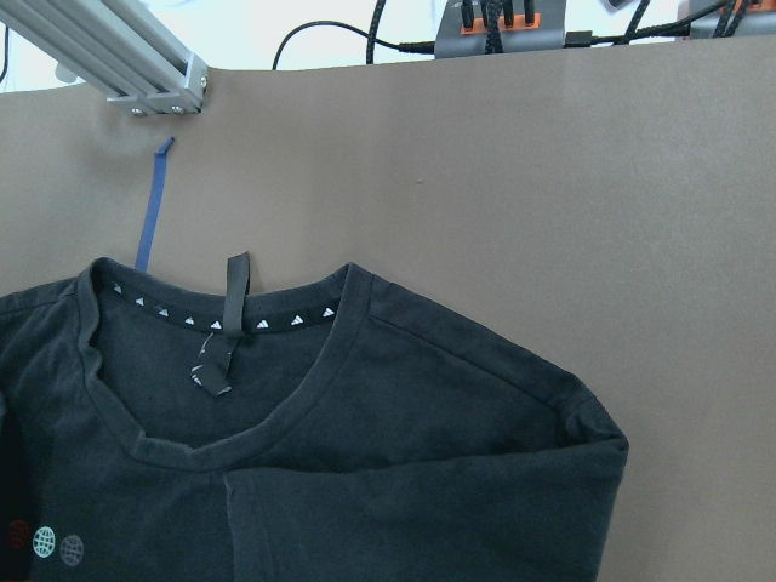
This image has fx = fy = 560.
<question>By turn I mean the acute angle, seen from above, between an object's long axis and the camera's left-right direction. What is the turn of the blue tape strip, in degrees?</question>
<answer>80</answer>
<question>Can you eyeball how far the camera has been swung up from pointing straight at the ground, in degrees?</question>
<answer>21</answer>
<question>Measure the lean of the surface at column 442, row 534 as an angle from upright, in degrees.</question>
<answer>88</answer>
